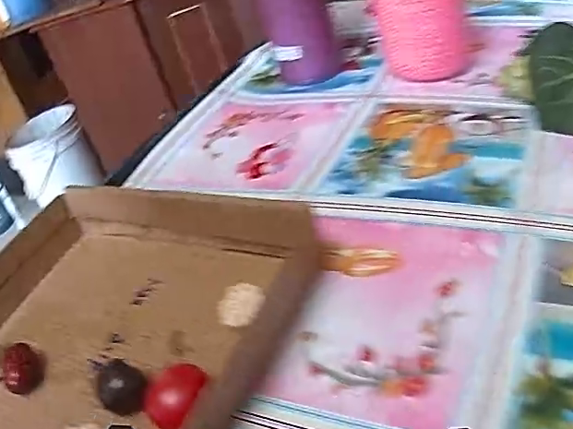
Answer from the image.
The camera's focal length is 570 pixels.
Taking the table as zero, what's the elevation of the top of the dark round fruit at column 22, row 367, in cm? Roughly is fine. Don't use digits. Two centimetres
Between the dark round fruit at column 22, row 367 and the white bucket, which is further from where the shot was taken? The white bucket
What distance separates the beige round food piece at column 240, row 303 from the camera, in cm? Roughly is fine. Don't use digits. Twenty-seven centimetres
